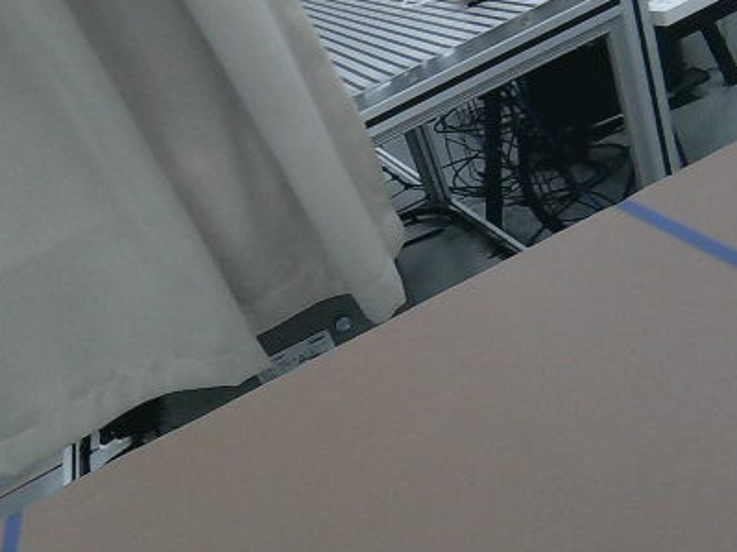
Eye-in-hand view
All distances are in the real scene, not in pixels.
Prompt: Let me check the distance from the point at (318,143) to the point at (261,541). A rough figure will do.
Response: 26 inches

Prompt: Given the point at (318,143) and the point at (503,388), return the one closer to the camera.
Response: the point at (503,388)

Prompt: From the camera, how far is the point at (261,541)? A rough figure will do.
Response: 15 inches

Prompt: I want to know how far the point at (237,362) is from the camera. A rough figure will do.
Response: 42 inches

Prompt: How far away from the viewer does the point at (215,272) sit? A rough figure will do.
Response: 41 inches

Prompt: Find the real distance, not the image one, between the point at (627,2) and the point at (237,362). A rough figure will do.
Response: 27 inches

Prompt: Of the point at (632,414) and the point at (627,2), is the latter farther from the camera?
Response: yep

